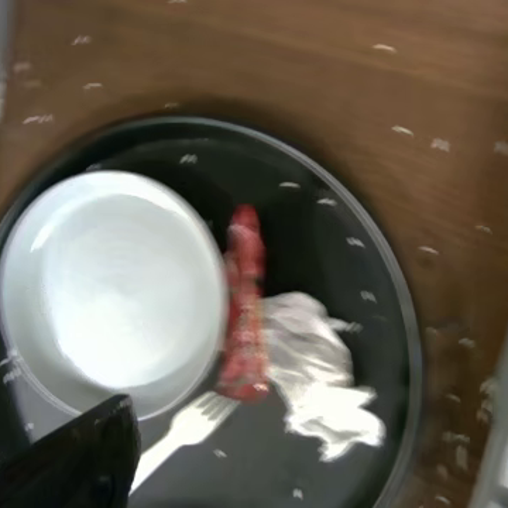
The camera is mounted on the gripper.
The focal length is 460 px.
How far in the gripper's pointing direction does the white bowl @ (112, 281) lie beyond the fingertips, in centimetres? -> 24.2
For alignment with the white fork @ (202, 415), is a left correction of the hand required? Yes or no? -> yes
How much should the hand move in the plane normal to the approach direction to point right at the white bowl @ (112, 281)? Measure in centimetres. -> 16.3 to the left, 9.7 down
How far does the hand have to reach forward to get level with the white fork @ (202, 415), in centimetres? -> 18.5
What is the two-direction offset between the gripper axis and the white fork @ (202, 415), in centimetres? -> 8.8 to the left, 17.8 down
